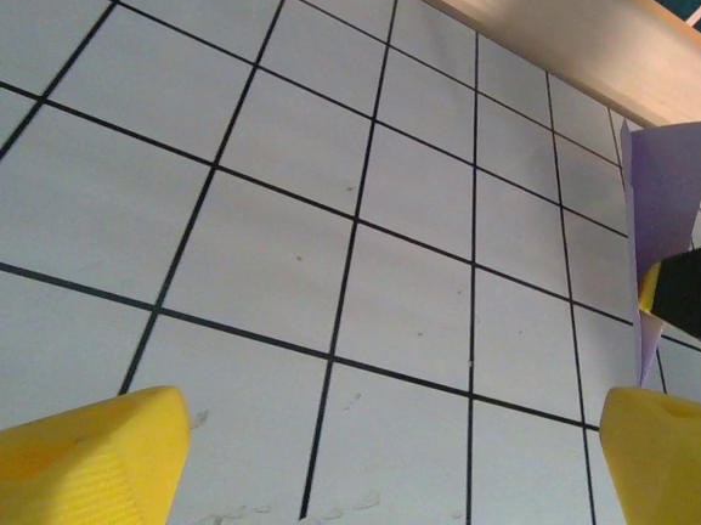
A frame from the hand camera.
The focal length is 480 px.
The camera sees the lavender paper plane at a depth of 315 mm.
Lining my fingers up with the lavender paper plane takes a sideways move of 184 mm to the right.
